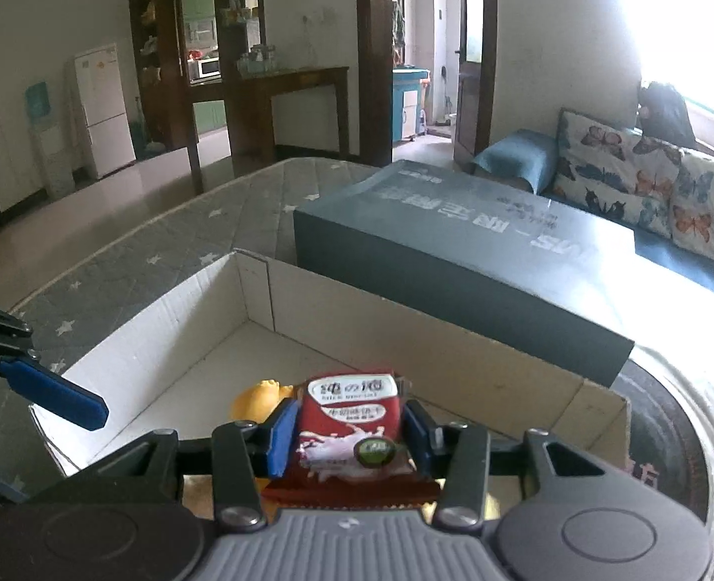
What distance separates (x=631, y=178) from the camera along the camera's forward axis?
4.047 feet

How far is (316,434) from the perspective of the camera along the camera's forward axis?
4.71 inches

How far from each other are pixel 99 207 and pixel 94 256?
8.842ft

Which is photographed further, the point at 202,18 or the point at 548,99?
the point at 202,18

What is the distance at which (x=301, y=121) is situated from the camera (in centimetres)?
245.2

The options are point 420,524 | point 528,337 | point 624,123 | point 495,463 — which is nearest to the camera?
point 420,524

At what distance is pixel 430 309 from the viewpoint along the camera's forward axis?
264mm

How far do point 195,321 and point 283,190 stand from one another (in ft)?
1.116

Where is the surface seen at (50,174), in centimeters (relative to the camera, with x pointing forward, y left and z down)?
(270.3, 313.1, -127.6)

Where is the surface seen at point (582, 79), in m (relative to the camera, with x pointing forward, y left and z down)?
(1.362, -1.109, -1.068)

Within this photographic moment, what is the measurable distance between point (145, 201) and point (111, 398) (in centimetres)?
268.4

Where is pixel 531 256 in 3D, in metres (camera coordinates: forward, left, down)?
(0.249, -0.127, -0.027)

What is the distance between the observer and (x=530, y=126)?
1.646 m

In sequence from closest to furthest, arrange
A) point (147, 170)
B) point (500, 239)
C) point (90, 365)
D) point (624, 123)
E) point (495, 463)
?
1. point (495, 463)
2. point (90, 365)
3. point (500, 239)
4. point (624, 123)
5. point (147, 170)

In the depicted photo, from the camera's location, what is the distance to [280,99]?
95.15 inches

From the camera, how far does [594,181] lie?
132.1cm

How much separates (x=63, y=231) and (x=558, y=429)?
10.089 feet

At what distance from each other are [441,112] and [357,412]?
4.463 meters

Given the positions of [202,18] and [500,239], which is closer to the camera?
[500,239]

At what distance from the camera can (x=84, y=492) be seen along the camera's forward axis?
0.047m

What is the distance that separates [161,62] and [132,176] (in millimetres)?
1395

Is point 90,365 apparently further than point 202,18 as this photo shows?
No

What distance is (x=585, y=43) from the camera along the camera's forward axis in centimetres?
124.9
